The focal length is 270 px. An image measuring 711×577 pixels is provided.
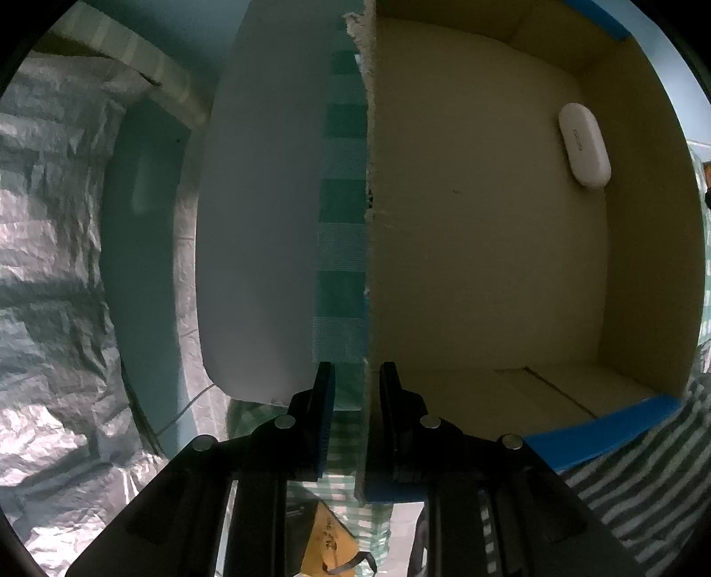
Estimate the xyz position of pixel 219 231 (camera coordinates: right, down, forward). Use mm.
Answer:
(-89, -48, 164)

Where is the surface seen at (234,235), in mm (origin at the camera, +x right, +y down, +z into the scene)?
(-78, -44, 164)

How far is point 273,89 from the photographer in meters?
0.15

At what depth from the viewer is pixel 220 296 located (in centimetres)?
17.0

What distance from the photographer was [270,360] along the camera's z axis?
0.17m

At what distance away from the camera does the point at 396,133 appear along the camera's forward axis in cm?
14.1

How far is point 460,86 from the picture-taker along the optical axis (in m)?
0.13

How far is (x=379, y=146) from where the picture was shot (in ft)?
0.47

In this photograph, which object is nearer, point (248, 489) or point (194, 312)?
point (248, 489)

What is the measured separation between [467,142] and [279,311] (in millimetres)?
161

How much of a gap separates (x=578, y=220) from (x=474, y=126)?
101 millimetres

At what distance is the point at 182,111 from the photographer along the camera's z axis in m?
0.23

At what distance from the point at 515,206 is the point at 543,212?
0.079ft

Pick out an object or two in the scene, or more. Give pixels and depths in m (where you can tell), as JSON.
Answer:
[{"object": "large white panel", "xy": [262, 222], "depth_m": 0.162}, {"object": "box floor", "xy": [480, 222], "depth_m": 0.147}, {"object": "white oval case", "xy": [585, 145]}]

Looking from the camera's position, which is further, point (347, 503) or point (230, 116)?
point (347, 503)

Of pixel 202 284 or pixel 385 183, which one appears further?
pixel 202 284

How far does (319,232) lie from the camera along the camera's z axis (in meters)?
0.16

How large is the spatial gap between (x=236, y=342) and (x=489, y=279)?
0.555ft
